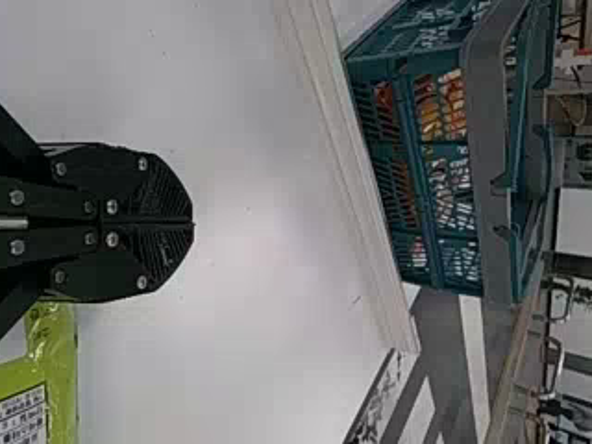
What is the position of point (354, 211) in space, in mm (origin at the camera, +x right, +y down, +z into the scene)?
(61, -11, 419)

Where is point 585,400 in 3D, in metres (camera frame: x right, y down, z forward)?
(8.927, 5.516, 11.842)

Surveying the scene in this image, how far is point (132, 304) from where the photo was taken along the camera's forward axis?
247mm

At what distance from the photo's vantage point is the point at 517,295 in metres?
0.432

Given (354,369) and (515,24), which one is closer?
(515,24)

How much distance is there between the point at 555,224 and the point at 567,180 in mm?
1166

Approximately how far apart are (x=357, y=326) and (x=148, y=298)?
0.290 meters

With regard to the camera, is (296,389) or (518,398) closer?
(296,389)

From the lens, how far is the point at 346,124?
1.161 ft

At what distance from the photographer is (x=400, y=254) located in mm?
506

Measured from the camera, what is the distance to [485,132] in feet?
1.082

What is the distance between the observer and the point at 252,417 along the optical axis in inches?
13.63

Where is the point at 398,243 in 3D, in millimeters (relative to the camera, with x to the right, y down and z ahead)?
(127, 26, 492)

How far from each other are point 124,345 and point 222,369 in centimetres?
9.0

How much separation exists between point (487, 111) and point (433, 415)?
3.700 metres

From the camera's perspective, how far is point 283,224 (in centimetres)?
34.9

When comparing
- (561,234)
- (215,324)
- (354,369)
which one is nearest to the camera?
(215,324)

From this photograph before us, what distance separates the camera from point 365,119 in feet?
1.315

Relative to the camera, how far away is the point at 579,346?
11.039 metres

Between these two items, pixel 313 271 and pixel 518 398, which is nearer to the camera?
pixel 313 271

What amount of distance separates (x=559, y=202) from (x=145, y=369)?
1053.5 centimetres

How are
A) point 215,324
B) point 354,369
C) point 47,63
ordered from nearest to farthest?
point 47,63
point 215,324
point 354,369

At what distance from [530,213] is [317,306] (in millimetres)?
334
